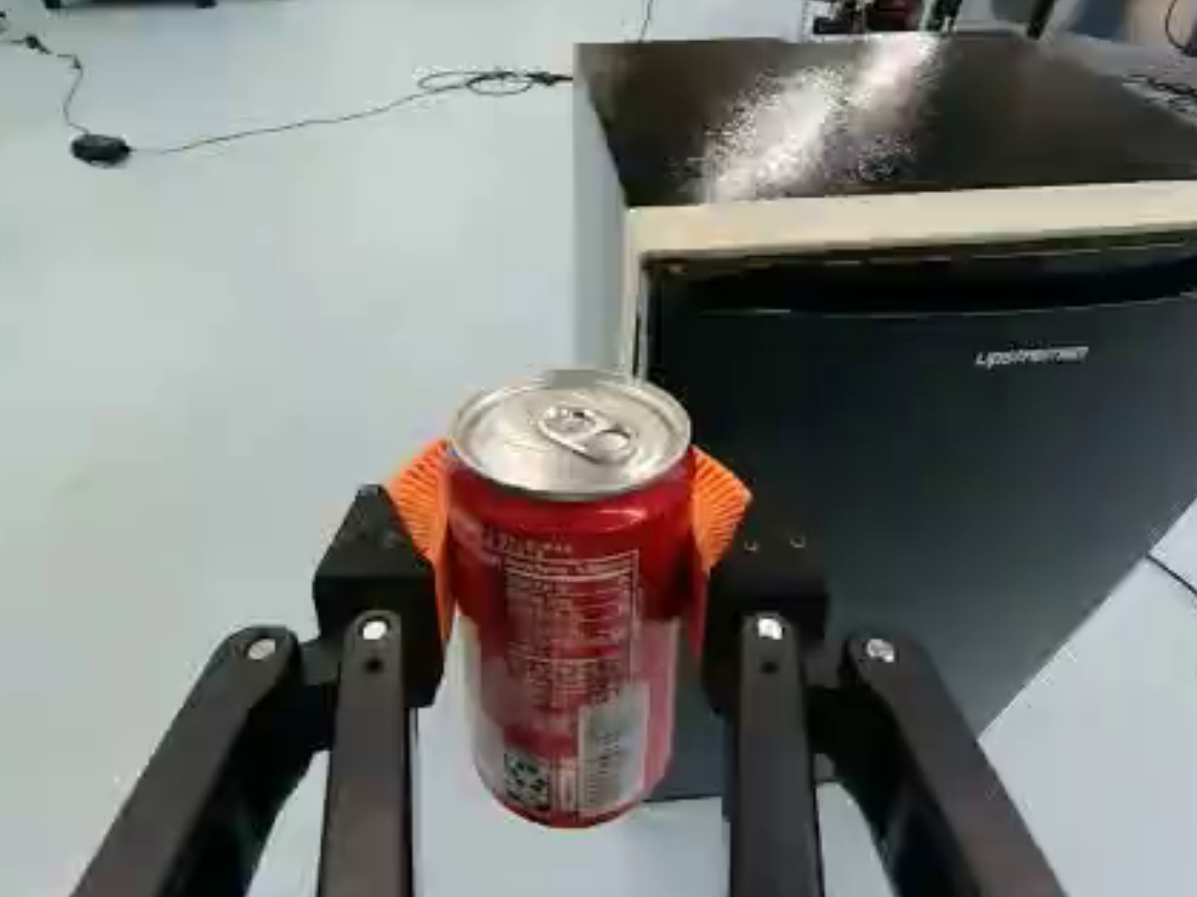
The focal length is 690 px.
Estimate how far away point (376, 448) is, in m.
1.29
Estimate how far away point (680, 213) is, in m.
0.42
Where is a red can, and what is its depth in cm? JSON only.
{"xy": [574, 620], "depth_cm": 14.6}
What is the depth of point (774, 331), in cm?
38.9
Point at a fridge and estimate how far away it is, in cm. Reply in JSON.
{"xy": [980, 465], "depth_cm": 47.7}
